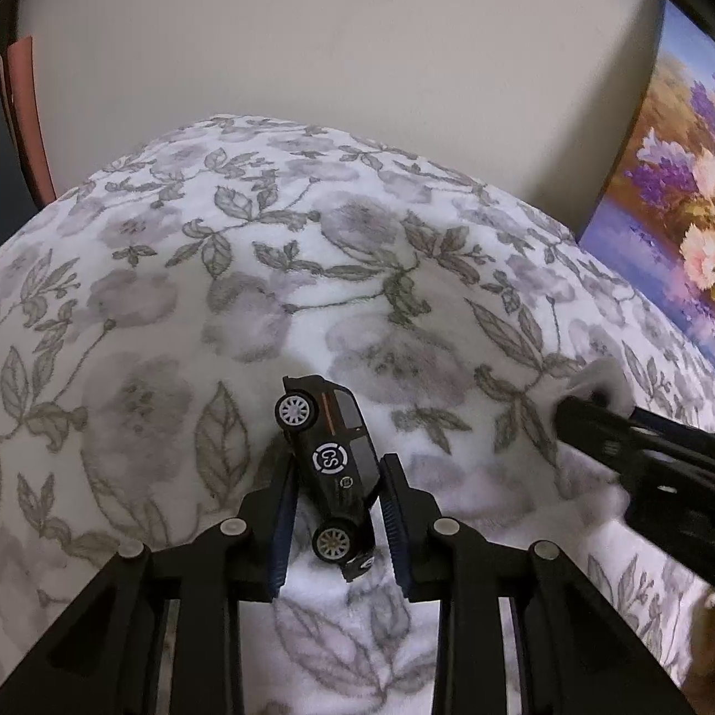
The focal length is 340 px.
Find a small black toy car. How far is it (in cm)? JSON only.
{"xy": [319, 417], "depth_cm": 11.0}
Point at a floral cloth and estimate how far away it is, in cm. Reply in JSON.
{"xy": [89, 399], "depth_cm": 13.4}
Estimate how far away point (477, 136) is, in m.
0.290
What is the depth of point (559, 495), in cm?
13.7
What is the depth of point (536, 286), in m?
0.218
